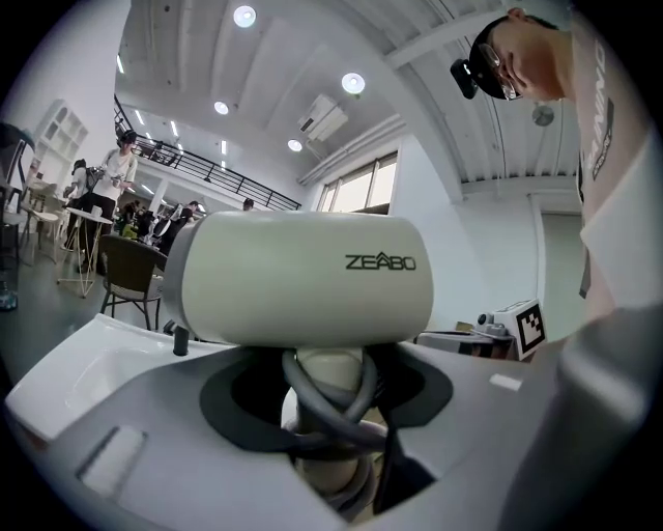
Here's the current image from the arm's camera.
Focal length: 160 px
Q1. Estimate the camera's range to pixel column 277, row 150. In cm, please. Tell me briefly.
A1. Relative to the camera, pixel column 277, row 150 sits at a depth of 545.6 cm.

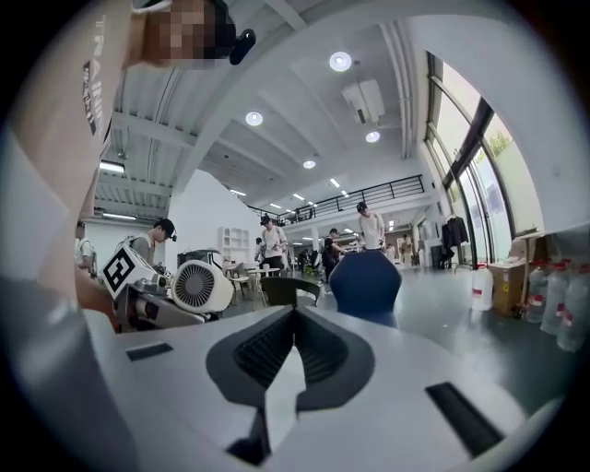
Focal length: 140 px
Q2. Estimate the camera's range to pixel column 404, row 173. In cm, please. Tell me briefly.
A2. Relative to the camera, pixel column 404, row 173 sits at a depth of 456.6 cm.

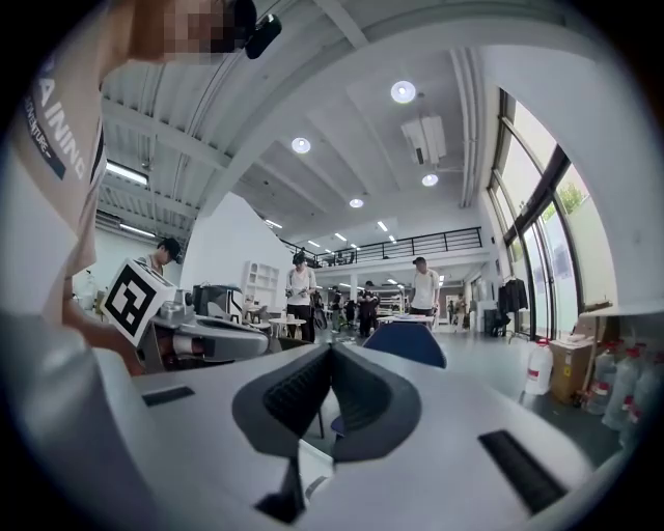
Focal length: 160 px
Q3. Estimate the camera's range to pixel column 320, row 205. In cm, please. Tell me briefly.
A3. Relative to the camera, pixel column 320, row 205 sits at a depth of 733.5 cm.

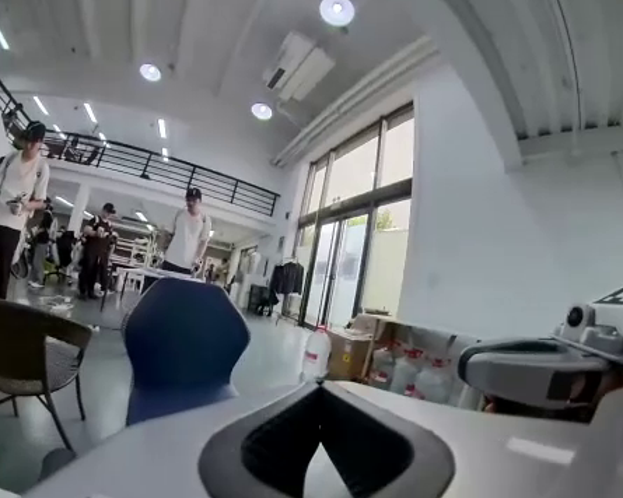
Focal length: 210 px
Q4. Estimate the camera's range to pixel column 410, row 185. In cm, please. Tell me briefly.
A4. Relative to the camera, pixel column 410, row 185 sits at a depth of 288.0 cm.

